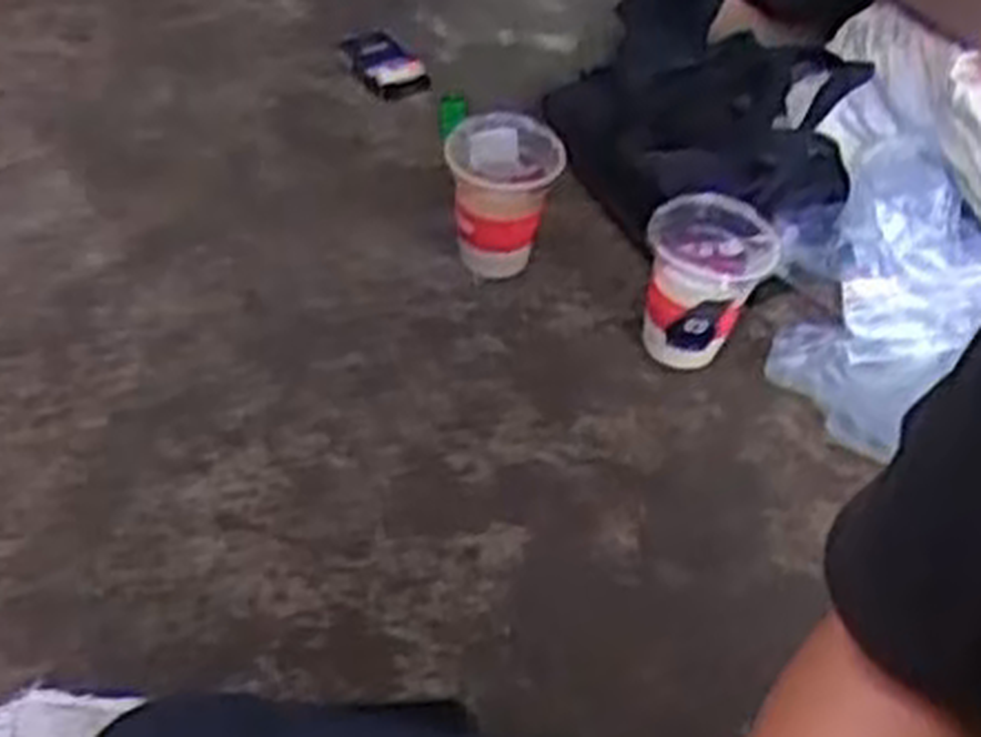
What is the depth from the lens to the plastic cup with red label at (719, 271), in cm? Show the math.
Edges: (701, 192), (701, 369)
Physical span across the view ≈ 13.4 cm
Span in pixels = 369 − 192 = 177 px
Focal length ≈ 1400 px
Distance from the camera = focal length × physical span / span in pixels = 1400 × 13.4 / 177 = 106.0 cm
